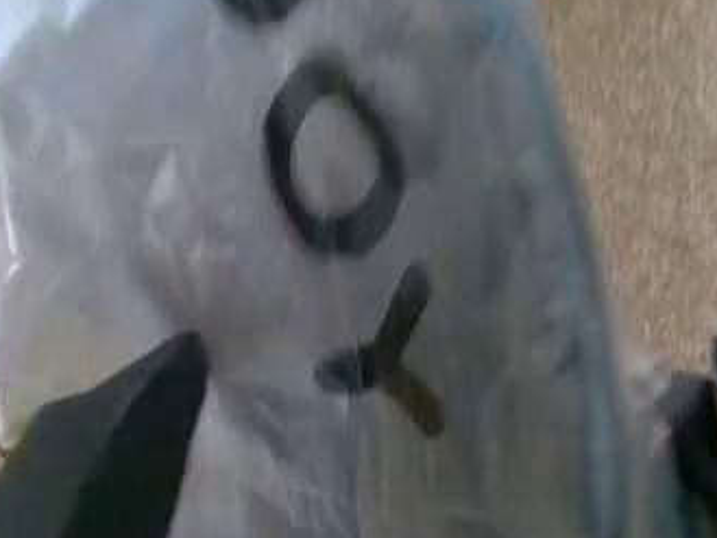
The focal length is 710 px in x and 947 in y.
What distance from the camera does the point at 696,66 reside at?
1.108ft

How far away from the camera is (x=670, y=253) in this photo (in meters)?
0.33

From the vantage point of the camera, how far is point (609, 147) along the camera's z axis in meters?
0.34

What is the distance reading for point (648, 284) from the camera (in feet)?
1.09
